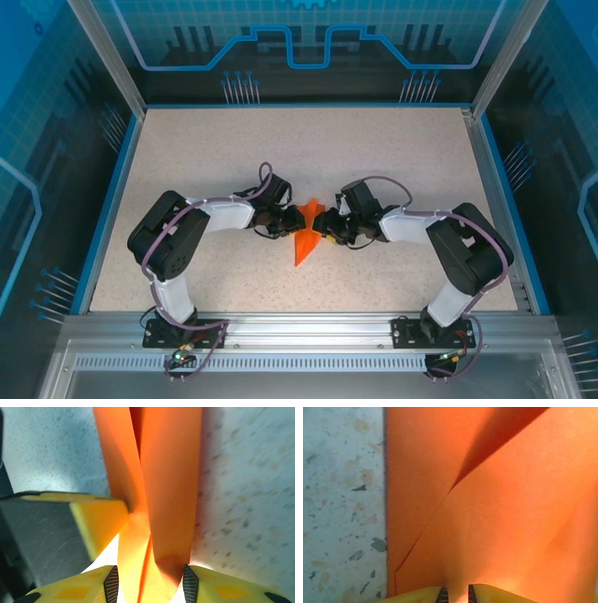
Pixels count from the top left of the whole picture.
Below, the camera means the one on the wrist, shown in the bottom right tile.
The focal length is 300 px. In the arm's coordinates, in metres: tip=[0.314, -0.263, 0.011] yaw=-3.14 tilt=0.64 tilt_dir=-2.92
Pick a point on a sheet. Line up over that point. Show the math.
Sheet: at (527, 480)
Spot straight below the gripper: (454, 597)
Gap right in the image ≈ 0.025 m
Gap up in the image ≈ 0.034 m
Image right, in the arm's axes = (cos(yaw), sin(yaw)) = (cos(-3.14), sin(-3.14)) = (-1.000, -0.002)
Image up, in the arm's axes = (-sin(yaw), cos(yaw)) = (0.002, -1.000)
Move = gap right * image right + gap up * image up = 0.025 * (-1.000, -0.002) + 0.034 * (0.002, -1.000) = (-0.025, -0.034) m
New position = tip + move = (0.314, -0.263) + (-0.025, -0.034) = (0.289, -0.297) m
Length of the move = sqrt((-0.025)^2 + (-0.034)^2) = 0.042 m
Lined up before the move (within 0.02 m)? 0.042 >= 0.02, so no
